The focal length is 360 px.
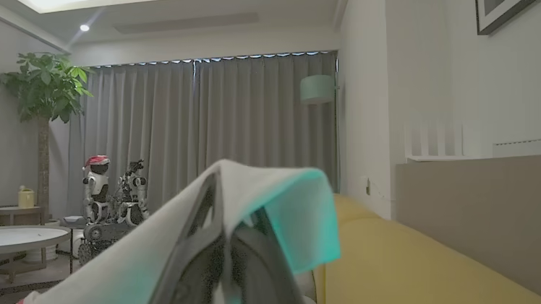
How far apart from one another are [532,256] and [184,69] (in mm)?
3680

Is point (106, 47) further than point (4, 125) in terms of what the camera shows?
Yes

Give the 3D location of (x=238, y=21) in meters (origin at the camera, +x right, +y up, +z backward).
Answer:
(-0.337, 1.351, -3.670)

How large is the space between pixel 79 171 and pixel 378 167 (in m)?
3.372

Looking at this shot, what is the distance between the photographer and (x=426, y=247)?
2.913 ft

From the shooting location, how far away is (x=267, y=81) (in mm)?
3841

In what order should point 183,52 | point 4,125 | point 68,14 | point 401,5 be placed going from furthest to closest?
point 183,52, point 68,14, point 4,125, point 401,5

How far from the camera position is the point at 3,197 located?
9.670 ft

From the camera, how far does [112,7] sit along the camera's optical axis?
325.7cm

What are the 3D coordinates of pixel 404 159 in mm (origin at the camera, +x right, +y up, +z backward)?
(605, -37, -1713)

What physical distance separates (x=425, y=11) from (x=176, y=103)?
9.054ft

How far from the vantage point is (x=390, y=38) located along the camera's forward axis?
177.1 centimetres

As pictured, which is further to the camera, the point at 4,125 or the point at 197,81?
the point at 197,81

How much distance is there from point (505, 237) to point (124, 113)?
3.838m

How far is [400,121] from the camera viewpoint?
5.669 feet

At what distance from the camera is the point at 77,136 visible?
3930mm

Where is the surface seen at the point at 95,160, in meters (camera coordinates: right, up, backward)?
(-1.838, -0.092, -3.557)

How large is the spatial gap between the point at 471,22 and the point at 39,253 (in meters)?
3.490

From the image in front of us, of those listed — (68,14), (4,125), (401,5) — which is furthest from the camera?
(68,14)

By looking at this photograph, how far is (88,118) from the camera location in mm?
3940

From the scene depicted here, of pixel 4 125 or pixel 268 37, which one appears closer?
pixel 4 125

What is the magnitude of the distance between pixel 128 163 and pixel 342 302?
345.1 centimetres

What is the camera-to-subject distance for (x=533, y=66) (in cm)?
114.9
